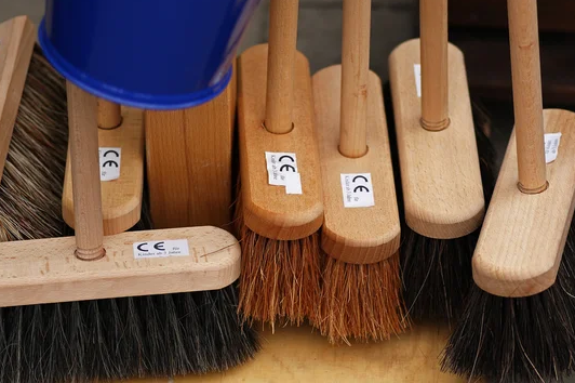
In this image, the depth of the broom at (116,167) is roughly 1.32 m.
